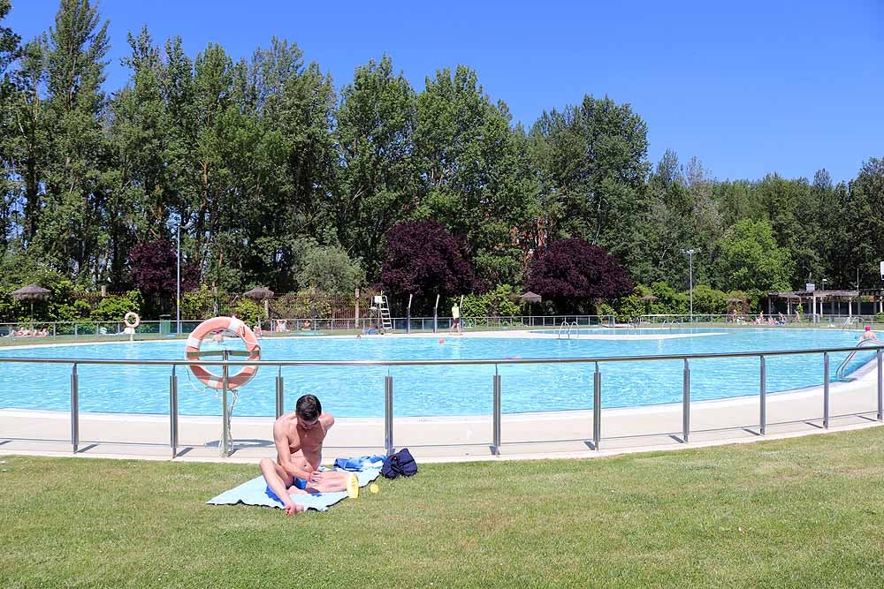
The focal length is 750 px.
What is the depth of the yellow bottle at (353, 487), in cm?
609.0
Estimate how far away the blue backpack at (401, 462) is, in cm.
683.2
